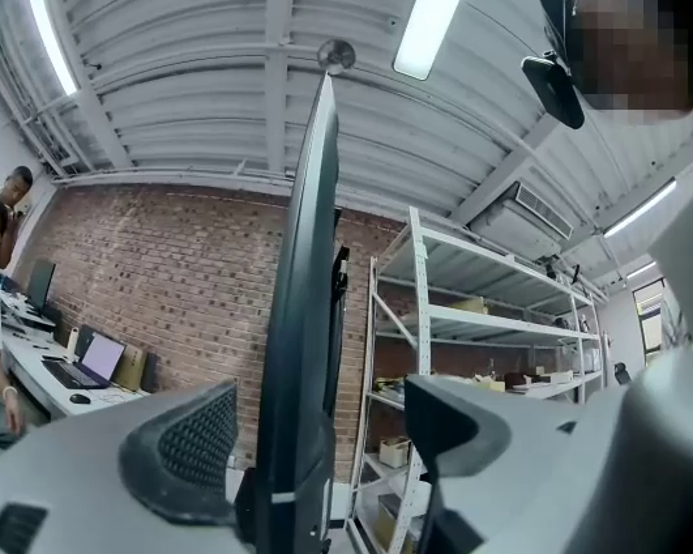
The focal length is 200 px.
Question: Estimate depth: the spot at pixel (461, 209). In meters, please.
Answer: 2.038

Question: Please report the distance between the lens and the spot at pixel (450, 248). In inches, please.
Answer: 43.4

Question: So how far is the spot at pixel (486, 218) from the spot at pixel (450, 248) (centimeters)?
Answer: 123.9

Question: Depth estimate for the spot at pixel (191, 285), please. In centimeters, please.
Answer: 117.1

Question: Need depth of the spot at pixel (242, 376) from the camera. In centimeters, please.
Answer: 105.3

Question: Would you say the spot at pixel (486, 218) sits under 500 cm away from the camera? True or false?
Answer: true

